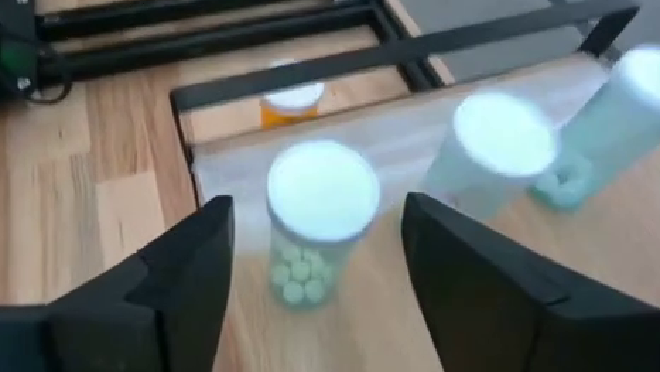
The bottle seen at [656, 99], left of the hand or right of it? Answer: right
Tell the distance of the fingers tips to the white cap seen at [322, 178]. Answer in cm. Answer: approx. 1.1 centimeters
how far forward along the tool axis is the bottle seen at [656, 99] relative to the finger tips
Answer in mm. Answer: approx. 26 millimeters
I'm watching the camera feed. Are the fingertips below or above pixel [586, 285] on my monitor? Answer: above
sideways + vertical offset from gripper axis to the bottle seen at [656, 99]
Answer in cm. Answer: 9.5 centimeters right and 2.1 centimeters up
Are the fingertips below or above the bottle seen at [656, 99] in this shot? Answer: below
